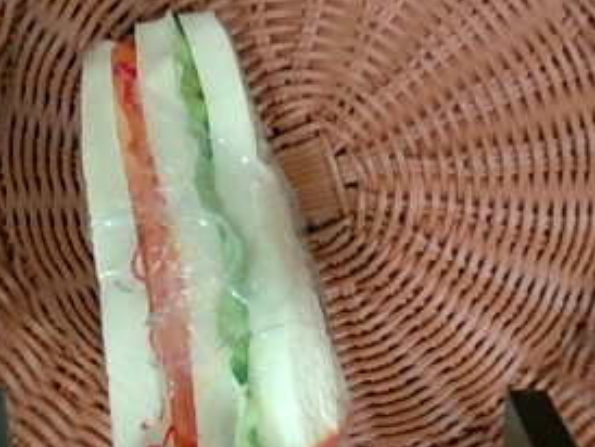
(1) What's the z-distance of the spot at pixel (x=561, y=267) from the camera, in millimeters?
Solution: 283 mm
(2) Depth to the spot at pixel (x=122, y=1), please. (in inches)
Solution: 10.9 in
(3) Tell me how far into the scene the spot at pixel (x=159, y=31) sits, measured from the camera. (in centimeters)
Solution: 25.9 cm
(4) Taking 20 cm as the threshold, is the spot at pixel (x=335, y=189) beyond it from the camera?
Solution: Yes
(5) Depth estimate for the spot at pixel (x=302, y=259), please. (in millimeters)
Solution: 250 mm
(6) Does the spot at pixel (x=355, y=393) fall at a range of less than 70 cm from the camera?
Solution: Yes
